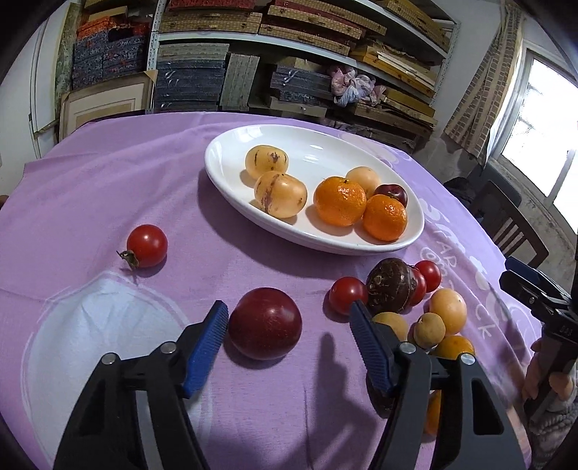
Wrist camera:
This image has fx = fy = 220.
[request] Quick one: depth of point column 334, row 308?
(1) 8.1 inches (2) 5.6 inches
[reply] 2
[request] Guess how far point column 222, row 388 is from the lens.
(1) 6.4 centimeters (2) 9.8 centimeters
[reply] 2
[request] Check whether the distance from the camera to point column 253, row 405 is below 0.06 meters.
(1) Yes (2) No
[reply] 2
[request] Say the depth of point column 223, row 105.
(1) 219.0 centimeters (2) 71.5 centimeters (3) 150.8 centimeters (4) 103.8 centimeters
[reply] 4
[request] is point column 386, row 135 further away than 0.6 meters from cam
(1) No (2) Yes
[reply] 2
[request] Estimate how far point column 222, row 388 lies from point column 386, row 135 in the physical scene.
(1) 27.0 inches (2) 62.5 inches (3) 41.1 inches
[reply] 2
